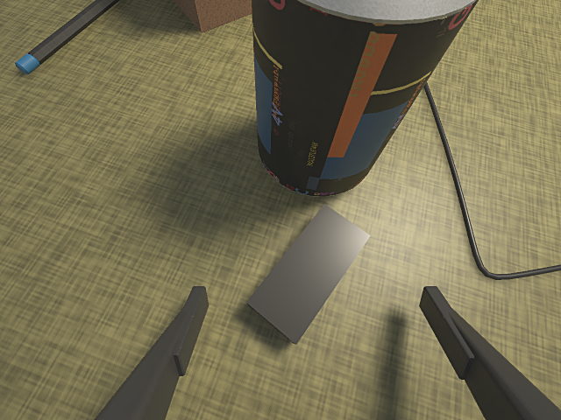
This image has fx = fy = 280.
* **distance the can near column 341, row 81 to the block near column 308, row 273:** 0.09 m.
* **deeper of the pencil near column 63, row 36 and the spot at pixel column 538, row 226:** The pencil near column 63, row 36.
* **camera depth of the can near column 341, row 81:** 0.09 m.
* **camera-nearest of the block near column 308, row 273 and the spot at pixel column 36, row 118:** The block near column 308, row 273.
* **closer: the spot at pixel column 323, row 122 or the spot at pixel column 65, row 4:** The spot at pixel column 323, row 122.
